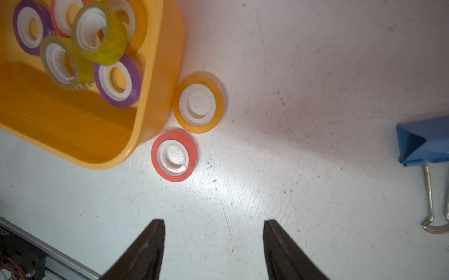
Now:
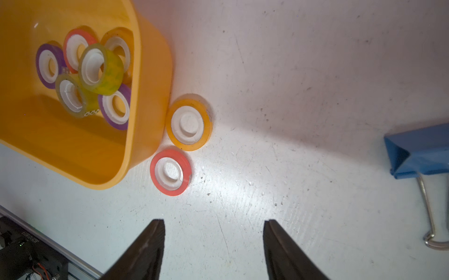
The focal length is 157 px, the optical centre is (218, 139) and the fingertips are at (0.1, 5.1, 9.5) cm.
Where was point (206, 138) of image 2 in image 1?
[217, 121]
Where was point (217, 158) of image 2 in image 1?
[227, 142]
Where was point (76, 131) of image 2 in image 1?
[64, 107]
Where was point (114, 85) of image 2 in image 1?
[116, 54]
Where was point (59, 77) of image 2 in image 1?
[46, 40]
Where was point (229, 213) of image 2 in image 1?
[235, 200]
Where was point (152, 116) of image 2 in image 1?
[162, 91]
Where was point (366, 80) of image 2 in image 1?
[386, 68]
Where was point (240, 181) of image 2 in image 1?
[249, 168]
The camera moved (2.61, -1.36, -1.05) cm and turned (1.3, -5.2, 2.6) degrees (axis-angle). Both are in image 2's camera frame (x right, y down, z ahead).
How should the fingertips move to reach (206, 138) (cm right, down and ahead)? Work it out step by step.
Match in image 1: (217, 121)
Lens distortion: small
Corrected for the turn = (217, 121) rotated by (-1.3, 5.2, -2.6) degrees = (231, 124)
Parallax in x = 231 - 206 = 25 px
Pixels from centre = 231 - 218 = 13 px
Depth = (focal length * move right - pixels from centre * move ahead) / parallax = (157 * 2.61 - 13 * (-1.05)) / 25 = (409.77 - (-13.65)) / 25 = 423.42 / 25 = 16.9 cm
Right of the camera = (x - centre x) * depth / focal length = (206 - 218) * 16.9 / 157 = -1.3 cm
Down from the camera = (y - centre y) * depth / focal length = (138 - 139) * 16.9 / 157 = -0.1 cm
Offset = (right, down, depth) - fingertips = (-1.3, -0.1, 16.9) - (0.1, 5.1, 9.5) = (-1.4, -5.2, 7.4) cm
If I closed now, would that point be between the fingertips? no
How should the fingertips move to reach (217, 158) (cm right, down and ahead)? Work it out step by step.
Match in image 1: (227, 142)
Lens distortion: small
Corrected for the turn = (227, 142) rotated by (-1.3, 5.2, -2.6) degrees = (242, 145)
Parallax in x = 242 - 217 = 25 px
Pixels from centre = 242 - 218 = 24 px
Depth = (focal length * move right - pixels from centre * move ahead) / parallax = (157 * 2.61 - 24 * (-1.05)) / 25 = (409.77 - (-25.2)) / 25 = 434.97 / 25 = 17.4 cm
Right of the camera ~ -0.2 cm
Down from the camera ~ 1.9 cm
Offset = (right, down, depth) - fingertips = (-0.2, 1.9, 17.4) - (0.1, 5.1, 9.5) = (-0.3, -3.2, 7.9) cm
If I closed now, would that point be between the fingertips? no
